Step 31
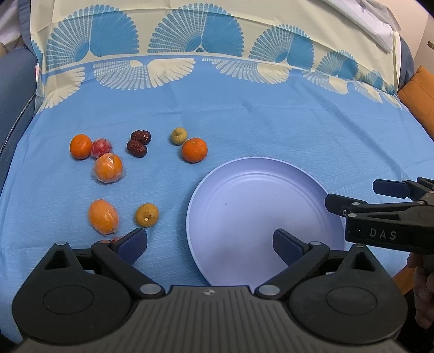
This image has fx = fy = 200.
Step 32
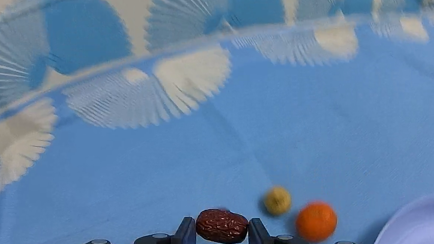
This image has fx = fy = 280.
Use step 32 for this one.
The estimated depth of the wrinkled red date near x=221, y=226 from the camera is one hundred forty-two millimetres.
